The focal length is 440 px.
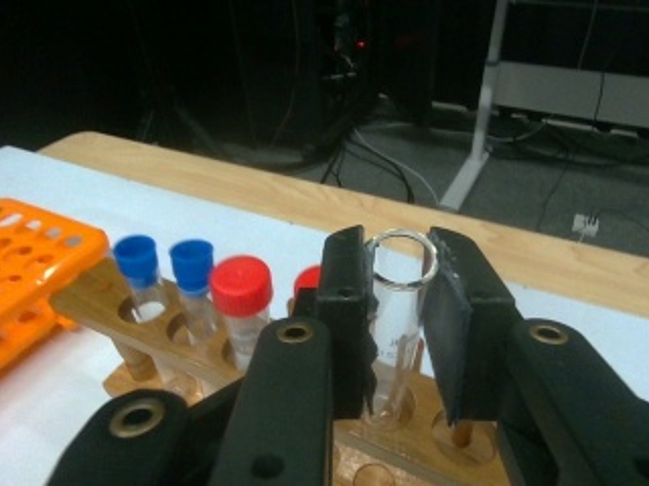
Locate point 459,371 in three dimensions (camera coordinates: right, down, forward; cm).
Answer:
(2.3, 2.2, 7.4)

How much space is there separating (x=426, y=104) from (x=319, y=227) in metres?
1.296

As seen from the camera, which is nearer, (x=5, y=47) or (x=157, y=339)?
(x=157, y=339)

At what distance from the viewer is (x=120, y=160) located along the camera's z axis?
21.53 inches

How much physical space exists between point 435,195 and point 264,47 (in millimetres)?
756

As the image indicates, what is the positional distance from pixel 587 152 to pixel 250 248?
1791 millimetres

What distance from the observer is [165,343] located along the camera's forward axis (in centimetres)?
19.1

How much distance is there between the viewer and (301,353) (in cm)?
6.3

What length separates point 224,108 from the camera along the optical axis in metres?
1.566

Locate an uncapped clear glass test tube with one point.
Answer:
(396, 314)

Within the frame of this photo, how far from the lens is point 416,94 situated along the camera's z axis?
1.638 m

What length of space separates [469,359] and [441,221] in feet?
1.182

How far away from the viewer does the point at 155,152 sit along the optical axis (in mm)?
564

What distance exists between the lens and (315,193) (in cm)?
47.1

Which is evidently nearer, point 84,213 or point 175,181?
point 84,213

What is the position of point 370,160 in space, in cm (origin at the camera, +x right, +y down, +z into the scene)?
(18.6, -33.2, 177.3)

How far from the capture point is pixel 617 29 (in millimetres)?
1473

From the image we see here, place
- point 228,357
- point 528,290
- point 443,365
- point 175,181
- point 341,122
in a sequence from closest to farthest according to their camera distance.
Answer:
point 443,365 < point 228,357 < point 528,290 < point 175,181 < point 341,122
